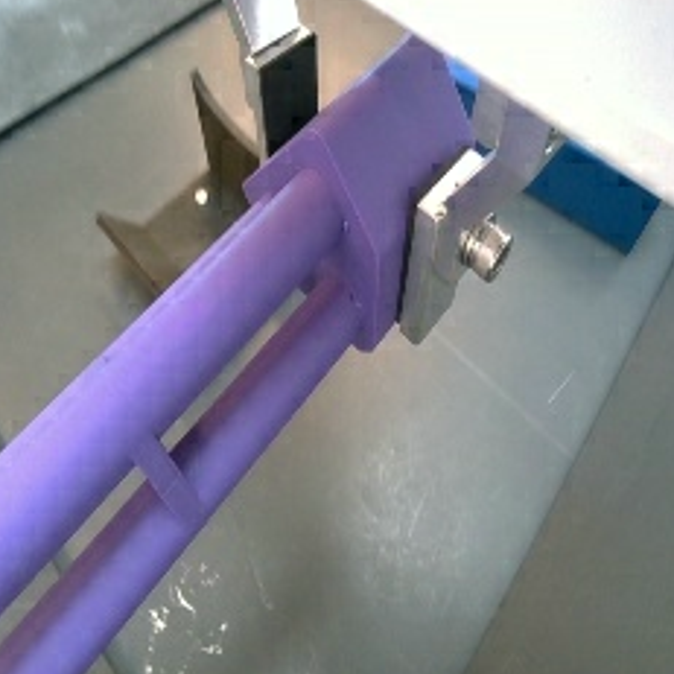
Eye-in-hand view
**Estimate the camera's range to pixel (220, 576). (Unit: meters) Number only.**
0.261

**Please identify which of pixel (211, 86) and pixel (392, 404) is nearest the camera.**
pixel (392, 404)

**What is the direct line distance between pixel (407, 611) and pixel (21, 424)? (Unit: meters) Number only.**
0.261

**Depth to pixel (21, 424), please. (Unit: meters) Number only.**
0.297

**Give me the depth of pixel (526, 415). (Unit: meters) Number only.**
0.307

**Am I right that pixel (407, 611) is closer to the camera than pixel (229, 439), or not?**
nope

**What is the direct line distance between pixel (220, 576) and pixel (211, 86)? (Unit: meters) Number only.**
0.353

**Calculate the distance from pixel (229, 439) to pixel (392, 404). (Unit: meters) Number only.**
0.209

